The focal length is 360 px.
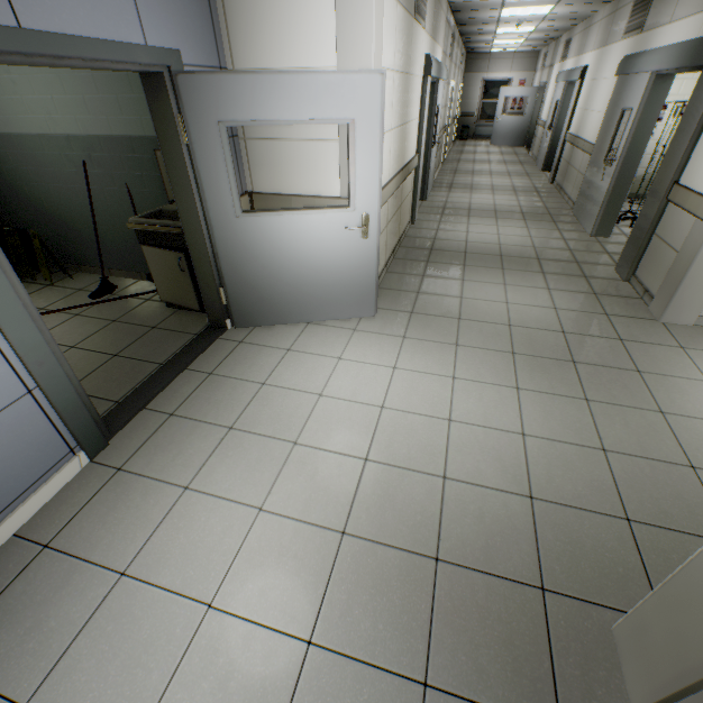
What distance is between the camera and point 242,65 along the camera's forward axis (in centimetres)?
303

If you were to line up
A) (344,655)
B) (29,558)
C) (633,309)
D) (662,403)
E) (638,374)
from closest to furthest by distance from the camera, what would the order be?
(344,655) → (29,558) → (662,403) → (638,374) → (633,309)

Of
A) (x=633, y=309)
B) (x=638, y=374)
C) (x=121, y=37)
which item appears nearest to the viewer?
(x=121, y=37)

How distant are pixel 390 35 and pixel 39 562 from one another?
15.0 ft

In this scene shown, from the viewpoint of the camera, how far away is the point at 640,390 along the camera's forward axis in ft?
9.36

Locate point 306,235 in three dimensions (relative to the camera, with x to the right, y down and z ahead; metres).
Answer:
(-0.40, -1.03, 3.18)

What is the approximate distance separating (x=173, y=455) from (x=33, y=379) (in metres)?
0.88

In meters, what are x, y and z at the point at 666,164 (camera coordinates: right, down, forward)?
(3.44, -2.04, 3.92)

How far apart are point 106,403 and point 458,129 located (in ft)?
66.0

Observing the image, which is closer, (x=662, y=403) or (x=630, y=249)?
(x=662, y=403)

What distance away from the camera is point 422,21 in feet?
15.0

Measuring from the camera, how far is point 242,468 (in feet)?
7.52

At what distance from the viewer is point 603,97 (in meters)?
6.48

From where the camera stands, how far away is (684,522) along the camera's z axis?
1976 mm

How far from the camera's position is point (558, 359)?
3.19 m

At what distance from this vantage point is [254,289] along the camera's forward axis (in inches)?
134

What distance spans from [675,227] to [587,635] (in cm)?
403

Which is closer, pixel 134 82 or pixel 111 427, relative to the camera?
pixel 111 427

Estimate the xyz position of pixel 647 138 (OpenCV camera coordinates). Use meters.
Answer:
(4.12, -2.97, 5.00)

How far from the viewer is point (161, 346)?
3.42 meters

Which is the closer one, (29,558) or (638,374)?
(29,558)

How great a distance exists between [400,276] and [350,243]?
151cm

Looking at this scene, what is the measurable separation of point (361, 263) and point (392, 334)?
2.46 feet
